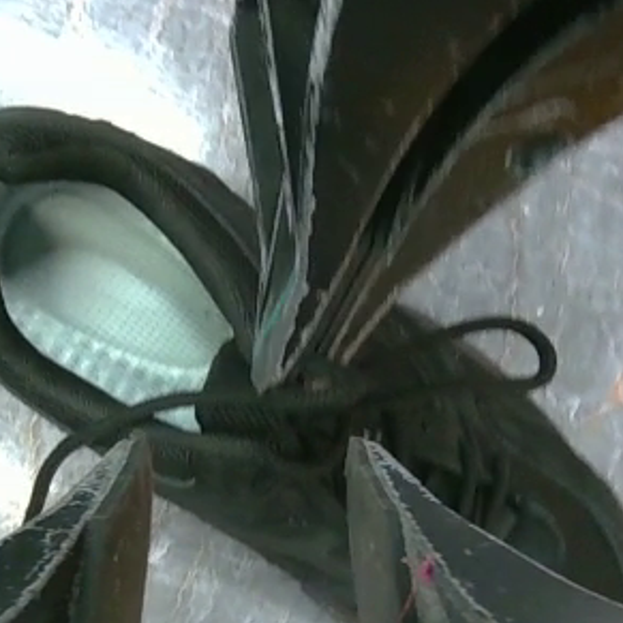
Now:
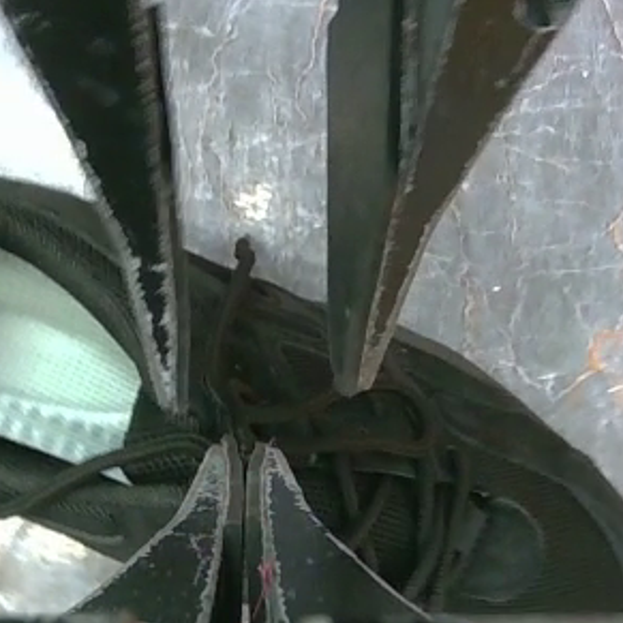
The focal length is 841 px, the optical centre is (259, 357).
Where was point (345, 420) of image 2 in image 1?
[410, 411]
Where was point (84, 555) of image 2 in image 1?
hidden
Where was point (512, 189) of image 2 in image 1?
[570, 220]
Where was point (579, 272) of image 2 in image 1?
[618, 309]
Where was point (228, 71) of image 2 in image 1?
hidden
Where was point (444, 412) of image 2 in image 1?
[490, 416]
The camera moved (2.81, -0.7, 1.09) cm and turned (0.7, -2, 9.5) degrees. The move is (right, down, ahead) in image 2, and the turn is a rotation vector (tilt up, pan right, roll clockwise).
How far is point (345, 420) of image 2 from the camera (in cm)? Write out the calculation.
In image 1: (410, 411)
Lens distortion: small
With the camera's turn undone = (410, 411) rotated by (-0.7, 2, -9.5) degrees = (448, 393)
Parallax in x = 448 − 345 = 103 px
Pixels from centre = 448 − 259 = 189 px
Depth = (focal length × move right − pixels from centre × move ahead) ÷ parallax = (841 × 2.81 − 189 × 1.09) ÷ 103 = (2363.21 − 206.01) ÷ 103 = 2157.2 ÷ 103 = 20.9 cm
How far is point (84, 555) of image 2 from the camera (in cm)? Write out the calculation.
In image 1: hidden, so can't triangulate
Depth by eye ≈ 29.0 cm
